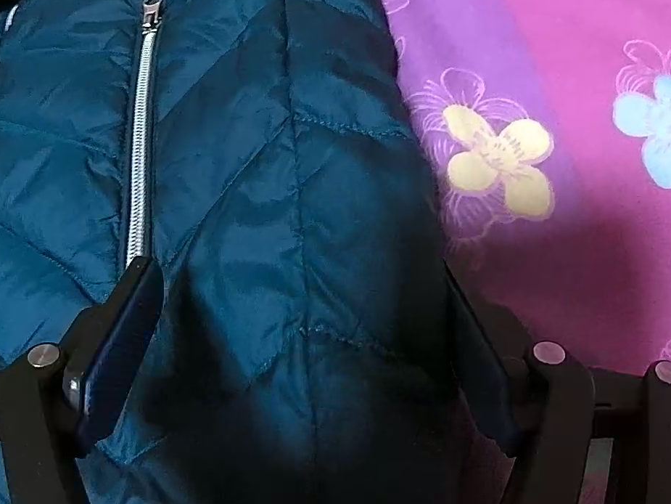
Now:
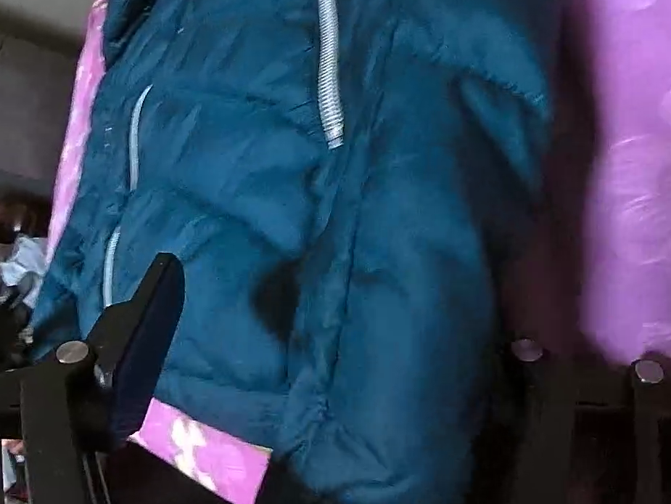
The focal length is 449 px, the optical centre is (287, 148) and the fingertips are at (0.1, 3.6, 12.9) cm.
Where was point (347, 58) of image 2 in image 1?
[156, 253]
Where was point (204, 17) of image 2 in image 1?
[4, 119]
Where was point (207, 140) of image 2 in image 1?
out of view
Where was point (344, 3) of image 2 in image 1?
[159, 183]
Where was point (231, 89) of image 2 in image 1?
[29, 234]
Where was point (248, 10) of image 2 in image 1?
[53, 137]
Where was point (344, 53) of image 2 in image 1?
[154, 245]
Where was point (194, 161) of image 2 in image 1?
out of view
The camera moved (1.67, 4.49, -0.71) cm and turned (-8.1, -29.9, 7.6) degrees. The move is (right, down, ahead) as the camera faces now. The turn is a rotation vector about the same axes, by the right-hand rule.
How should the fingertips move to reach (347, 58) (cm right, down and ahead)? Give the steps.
In image 1: (156, 253)
Lens distortion: small
Without the rotation = (156, 253) rotated by (8.1, 29.9, -7.6) degrees = (406, 186)
Shift in y = 186 - 58 = 128 px
Pixels from centre = 186 - 148 = 38 px
Depth = (focal length · move down - pixels from centre · move ahead) / shift = (449 · 4.49 - 38 · (-0.71)) / 128 = (2016.01 - (-26.98)) / 128 = 2042.99 / 128 = 16.0 cm
Right of the camera = (x - centre x) · depth / focal length = (347 - 287) · 16.0 / 449 = 2.1 cm
Down from the camera = (y - centre y) · depth / focal length = (58 - 148) · 16.0 / 449 = -3.2 cm
Offset = (right, down, depth) - fingertips = (2.1, -3.2, 16.0) - (0.1, 3.6, 12.9) = (2.0, -6.8, 3.1) cm
Between the fingers? no
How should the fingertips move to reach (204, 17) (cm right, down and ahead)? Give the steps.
In image 1: (4, 119)
Lens distortion: too large to triangulate
Depth by eye ≈ 27.0 cm
Right of the camera ≈ -5.2 cm
Down from the camera ≈ -8.2 cm
Offset = (right, down, depth) - fingertips = (-5.2, -8.2, 27.0) - (0.1, 3.6, 12.9) = (-5.3, -11.8, 14.1) cm
Between the fingers? no
